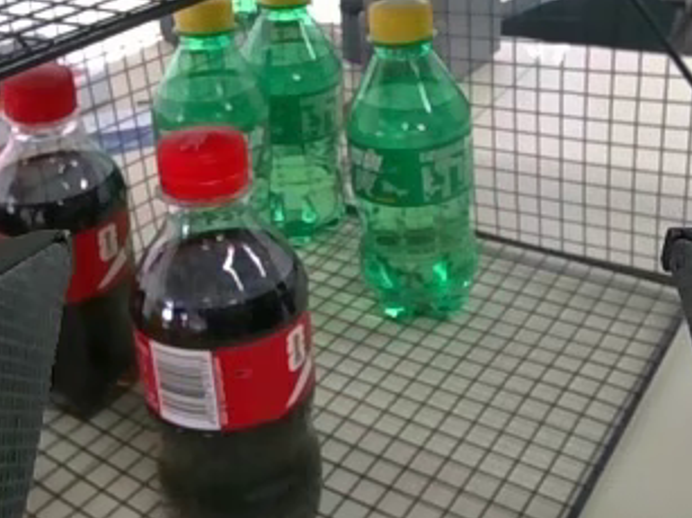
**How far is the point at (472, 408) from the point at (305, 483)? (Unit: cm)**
About 9.9 centimetres

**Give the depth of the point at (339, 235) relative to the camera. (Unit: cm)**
About 52.5 centimetres

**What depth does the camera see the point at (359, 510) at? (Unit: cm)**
About 34.6 centimetres

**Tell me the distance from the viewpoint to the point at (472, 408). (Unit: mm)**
About 394 millimetres

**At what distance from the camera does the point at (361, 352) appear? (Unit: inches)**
About 17.0 inches

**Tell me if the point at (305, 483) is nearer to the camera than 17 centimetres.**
No

